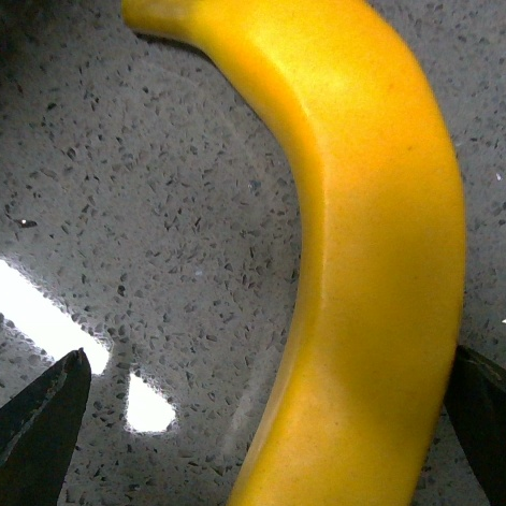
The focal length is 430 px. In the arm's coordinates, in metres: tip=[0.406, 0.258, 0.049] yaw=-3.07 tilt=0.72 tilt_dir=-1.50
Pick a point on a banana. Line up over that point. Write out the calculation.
Banana: at (340, 90)
Spot straight below the gripper: (241, 357)
Offset right in the picture: about 0.020 m
Offset up in the picture: about 0.061 m
Picture right, in the arm's axes = (cos(yaw), sin(yaw)) = (cos(-3.07), sin(-3.07)) = (-0.997, -0.072)
Picture up, in the arm's axes = (-sin(yaw), cos(yaw)) = (0.072, -0.997)
Move = offset right * picture right + offset up * picture up = 0.020 * (-0.997, -0.072) + 0.061 * (0.072, -0.997) = (-0.016, -0.062) m
New position = tip + move = (0.406, 0.258) + (-0.016, -0.062) = (0.390, 0.196) m
Length of the move = sqrt((-0.016)^2 + (-0.062)^2) = 0.064 m
Lined up already (within 0.02 m)? 0.064 >= 0.02, so no
